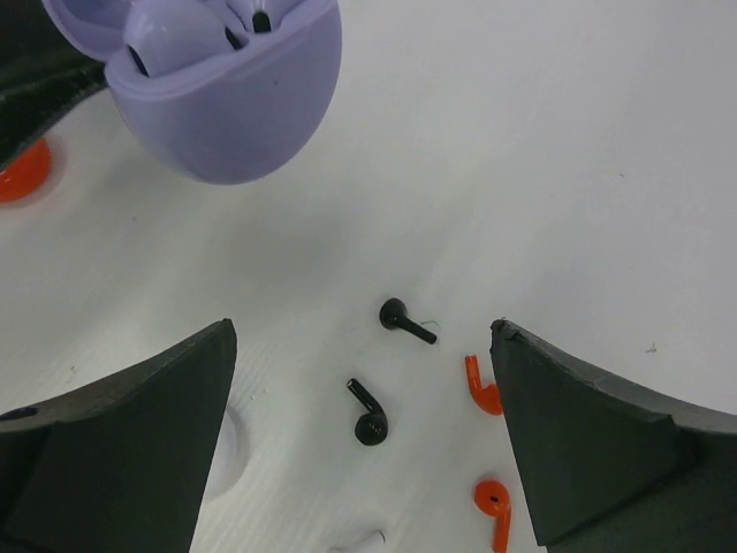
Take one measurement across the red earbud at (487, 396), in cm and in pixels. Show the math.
Physical size ≈ 2.9 cm
Endpoints: (465, 364), (500, 414)
Apparent size = √((500 − 465)² + (414 − 364)²) = 61 px
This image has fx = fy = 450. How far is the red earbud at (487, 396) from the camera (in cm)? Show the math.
Depth = focal length × physical size / apparent size = 450 × 2.9 / 61 = 21.4 cm
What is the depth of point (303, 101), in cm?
9.1
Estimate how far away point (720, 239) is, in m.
0.27
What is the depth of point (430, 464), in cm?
21.7
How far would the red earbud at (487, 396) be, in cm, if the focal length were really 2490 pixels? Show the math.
Depth = focal length × physical size / apparent size = 2490 × 2.9 / 61 = 118.4 cm
